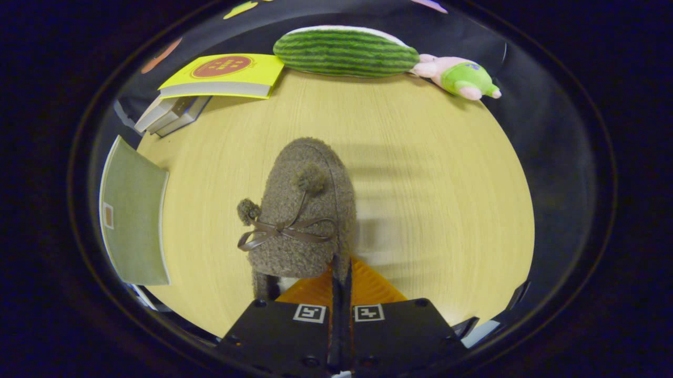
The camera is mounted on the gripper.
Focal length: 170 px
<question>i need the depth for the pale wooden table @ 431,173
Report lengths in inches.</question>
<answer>Looks like 8.1 inches.</answer>
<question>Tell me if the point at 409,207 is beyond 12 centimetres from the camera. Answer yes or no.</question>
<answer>Yes</answer>
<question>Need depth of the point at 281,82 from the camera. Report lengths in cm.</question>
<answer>Somewhere near 26.6 centimetres.</answer>
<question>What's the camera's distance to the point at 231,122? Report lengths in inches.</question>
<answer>That's 9.1 inches.</answer>
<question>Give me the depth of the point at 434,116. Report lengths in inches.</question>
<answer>It's roughly 9.7 inches from the lens.</answer>
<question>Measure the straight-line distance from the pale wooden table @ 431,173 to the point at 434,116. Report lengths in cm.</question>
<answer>About 14.6 centimetres.</answer>
